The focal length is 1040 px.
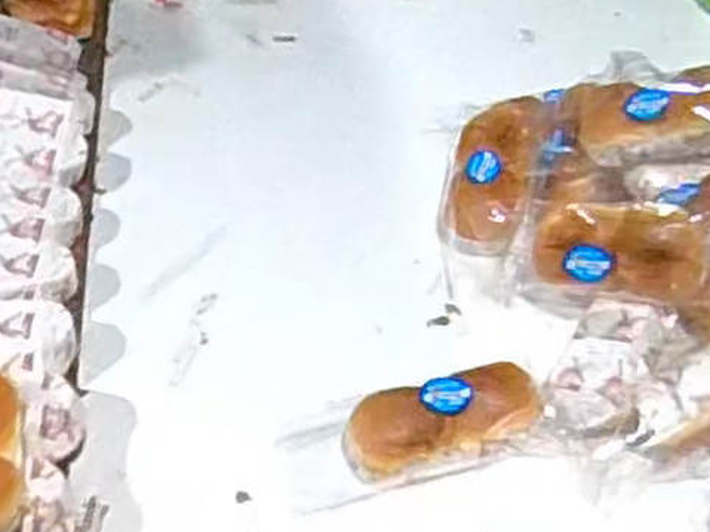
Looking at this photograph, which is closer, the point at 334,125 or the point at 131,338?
the point at 131,338

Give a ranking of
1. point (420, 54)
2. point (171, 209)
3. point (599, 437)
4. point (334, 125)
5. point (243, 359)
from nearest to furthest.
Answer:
1. point (599, 437)
2. point (243, 359)
3. point (171, 209)
4. point (334, 125)
5. point (420, 54)

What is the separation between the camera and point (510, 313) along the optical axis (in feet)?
2.866

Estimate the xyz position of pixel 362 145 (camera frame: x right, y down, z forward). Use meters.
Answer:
(0.008, -0.121, 1.050)

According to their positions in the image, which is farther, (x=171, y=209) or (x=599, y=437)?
(x=171, y=209)

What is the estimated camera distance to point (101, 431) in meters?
0.788

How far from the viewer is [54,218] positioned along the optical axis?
883 mm

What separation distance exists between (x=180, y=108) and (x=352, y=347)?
0.369 m

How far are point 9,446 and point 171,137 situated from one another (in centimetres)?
43.2

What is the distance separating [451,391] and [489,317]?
0.137 metres

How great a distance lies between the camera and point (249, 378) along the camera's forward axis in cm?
82.4

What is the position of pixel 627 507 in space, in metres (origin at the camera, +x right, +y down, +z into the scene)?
(0.199, 0.177, 0.744)

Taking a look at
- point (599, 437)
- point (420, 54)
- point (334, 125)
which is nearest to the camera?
point (599, 437)

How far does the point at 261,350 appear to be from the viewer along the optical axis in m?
0.842

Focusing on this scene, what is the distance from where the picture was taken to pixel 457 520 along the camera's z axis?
0.736m

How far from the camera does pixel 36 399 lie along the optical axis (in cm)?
73.4

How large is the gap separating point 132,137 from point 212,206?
12.8 cm

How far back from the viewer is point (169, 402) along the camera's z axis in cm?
80.9

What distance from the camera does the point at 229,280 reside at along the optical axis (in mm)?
897

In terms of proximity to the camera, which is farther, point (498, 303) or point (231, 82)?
point (231, 82)

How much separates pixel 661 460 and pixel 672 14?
712 mm

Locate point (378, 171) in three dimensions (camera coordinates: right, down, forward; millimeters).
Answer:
(23, -93, 1016)

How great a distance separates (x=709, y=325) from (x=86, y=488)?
1.638ft
